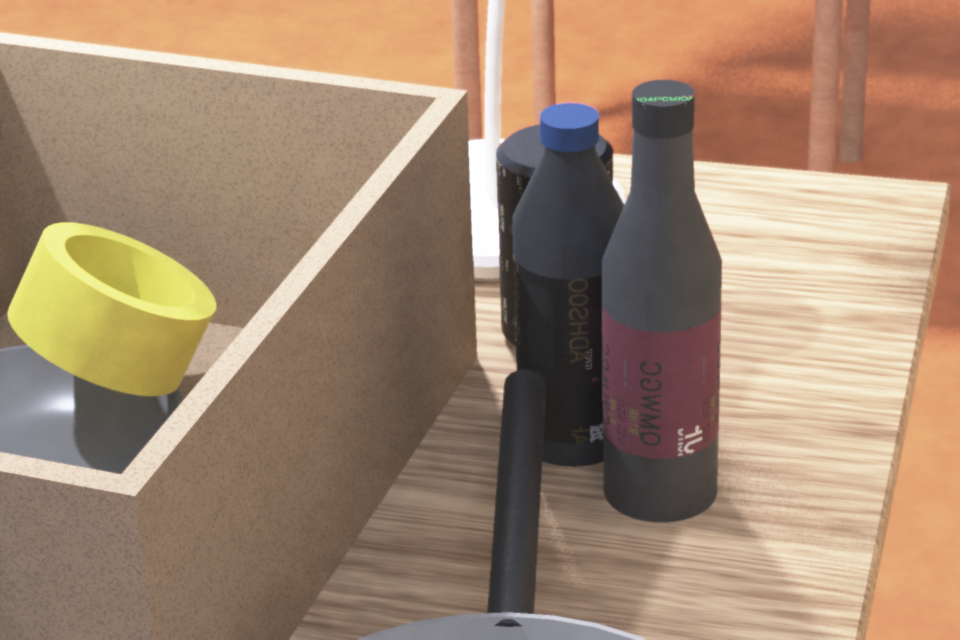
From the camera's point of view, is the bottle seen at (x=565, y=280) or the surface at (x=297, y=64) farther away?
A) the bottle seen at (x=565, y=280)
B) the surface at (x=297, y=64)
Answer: B
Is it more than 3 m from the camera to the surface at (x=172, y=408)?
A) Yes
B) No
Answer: B
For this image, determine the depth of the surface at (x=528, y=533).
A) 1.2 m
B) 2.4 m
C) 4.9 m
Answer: A
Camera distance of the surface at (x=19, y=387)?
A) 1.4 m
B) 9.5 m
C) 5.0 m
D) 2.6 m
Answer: A
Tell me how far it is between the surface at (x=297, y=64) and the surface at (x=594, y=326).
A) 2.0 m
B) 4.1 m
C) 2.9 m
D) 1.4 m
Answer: A
